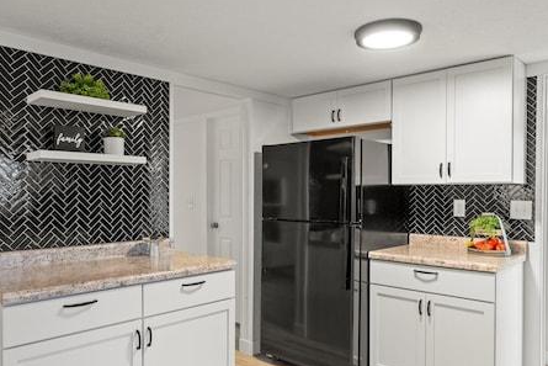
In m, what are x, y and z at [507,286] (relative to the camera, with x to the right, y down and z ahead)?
(1.40, 0.63, 2.79)

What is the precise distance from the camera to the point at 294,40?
260cm

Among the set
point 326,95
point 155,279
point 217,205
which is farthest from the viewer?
point 217,205

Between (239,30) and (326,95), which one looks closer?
(239,30)

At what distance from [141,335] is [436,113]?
7.93 ft

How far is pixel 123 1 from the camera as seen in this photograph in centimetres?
205

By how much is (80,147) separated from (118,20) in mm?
746

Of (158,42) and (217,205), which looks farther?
(217,205)

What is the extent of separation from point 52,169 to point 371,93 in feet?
7.73

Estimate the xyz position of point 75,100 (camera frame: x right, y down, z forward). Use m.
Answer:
(-1.07, -0.44, 2.39)

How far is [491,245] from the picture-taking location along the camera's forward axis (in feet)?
10.0

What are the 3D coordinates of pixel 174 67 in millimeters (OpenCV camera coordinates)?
(-684, -788, 3087)

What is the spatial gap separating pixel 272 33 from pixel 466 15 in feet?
3.15

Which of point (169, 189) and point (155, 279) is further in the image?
point (169, 189)

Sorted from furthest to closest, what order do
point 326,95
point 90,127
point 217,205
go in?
point 217,205
point 326,95
point 90,127

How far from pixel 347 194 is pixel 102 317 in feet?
5.82

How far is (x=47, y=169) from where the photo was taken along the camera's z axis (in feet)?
8.27

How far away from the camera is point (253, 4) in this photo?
2.10m

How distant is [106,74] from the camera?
281 centimetres

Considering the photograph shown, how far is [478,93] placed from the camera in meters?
3.07

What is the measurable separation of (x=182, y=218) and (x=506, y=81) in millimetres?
3446

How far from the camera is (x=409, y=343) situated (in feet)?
9.70

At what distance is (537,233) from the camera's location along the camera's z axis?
10.1 ft
